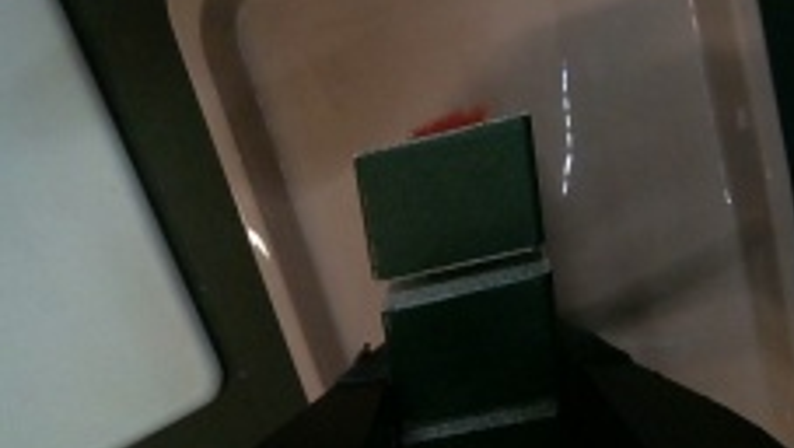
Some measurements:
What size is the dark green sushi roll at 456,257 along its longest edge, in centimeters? Looks like 3.5 centimeters.
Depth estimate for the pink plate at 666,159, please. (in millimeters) That's 167 millimeters.
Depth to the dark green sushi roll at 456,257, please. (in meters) Looks like 0.113 meters.
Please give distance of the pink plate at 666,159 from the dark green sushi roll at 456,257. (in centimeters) About 8.7 centimeters, straight-line.
